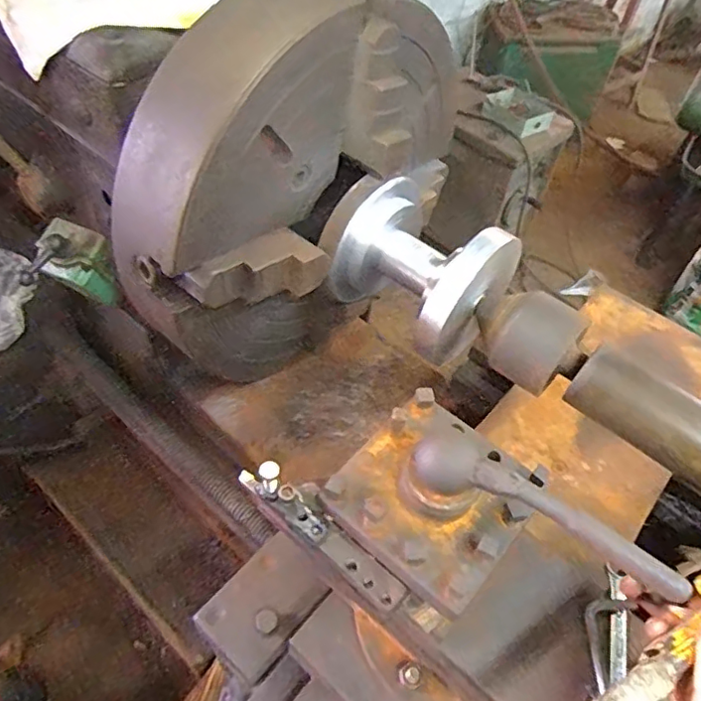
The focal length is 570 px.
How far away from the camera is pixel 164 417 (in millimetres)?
1095

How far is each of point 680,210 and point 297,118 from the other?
76.24 inches

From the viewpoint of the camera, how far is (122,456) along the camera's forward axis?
1.151 m

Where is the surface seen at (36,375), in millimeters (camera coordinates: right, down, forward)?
(-556, 45, 1012)

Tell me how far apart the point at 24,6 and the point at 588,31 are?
233.6 cm

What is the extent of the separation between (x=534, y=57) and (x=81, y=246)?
2241 millimetres

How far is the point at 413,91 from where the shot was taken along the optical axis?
0.682 m

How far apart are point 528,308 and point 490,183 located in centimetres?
131.8

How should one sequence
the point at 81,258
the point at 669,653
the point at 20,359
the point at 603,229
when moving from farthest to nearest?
the point at 603,229 → the point at 20,359 → the point at 81,258 → the point at 669,653

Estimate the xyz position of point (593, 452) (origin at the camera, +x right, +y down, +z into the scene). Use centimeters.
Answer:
(29.6, 12.4, 69.7)

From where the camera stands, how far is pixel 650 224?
210.8 centimetres

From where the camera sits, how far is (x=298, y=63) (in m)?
0.498

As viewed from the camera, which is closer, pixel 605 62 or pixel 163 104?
pixel 163 104

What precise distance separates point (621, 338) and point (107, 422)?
924 mm

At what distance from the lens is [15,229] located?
97.8cm

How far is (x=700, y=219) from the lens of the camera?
6.560 ft

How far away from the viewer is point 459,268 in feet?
1.899

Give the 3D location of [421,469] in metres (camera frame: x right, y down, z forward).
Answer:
(0.052, 0.087, 0.419)

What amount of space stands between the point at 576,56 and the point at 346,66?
225.6 centimetres

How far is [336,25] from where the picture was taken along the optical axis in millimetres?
507

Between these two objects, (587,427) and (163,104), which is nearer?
(163,104)

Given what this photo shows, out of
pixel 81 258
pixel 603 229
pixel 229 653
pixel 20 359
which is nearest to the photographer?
pixel 229 653

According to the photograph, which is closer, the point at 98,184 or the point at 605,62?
the point at 98,184
